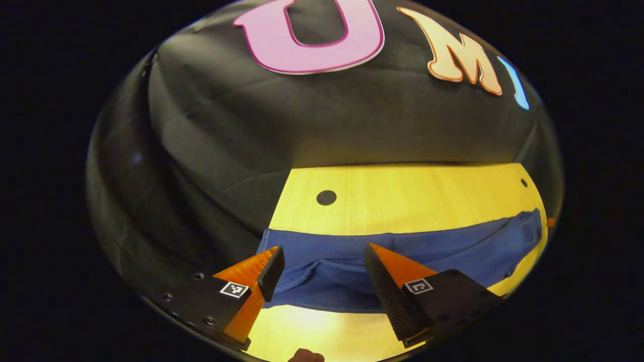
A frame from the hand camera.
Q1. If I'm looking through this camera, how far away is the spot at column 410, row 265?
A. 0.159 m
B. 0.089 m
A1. B

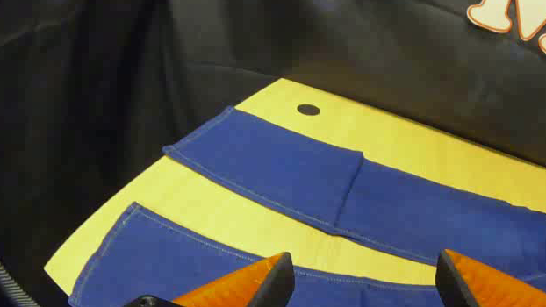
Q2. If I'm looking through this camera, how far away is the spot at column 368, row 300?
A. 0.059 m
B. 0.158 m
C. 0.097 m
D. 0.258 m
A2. D

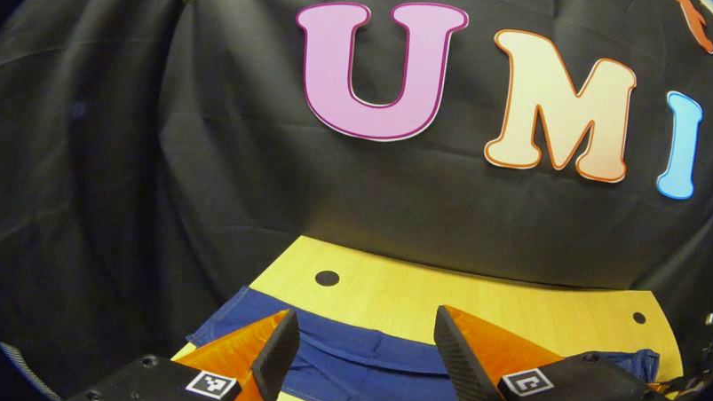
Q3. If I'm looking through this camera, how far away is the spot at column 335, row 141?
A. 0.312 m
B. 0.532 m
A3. B

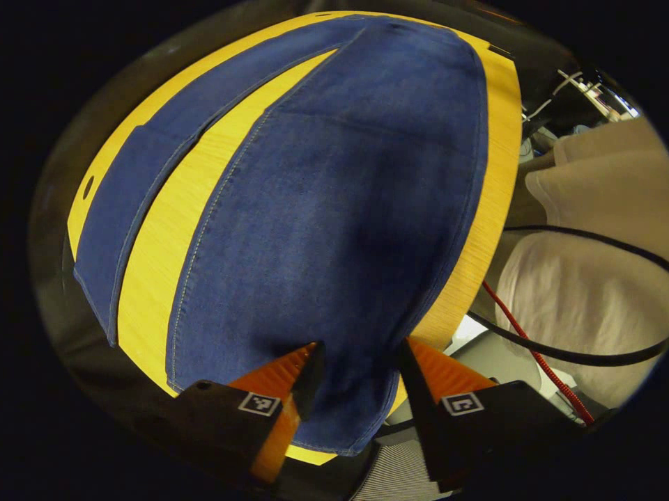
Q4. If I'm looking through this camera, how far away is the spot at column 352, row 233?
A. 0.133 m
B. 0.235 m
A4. A

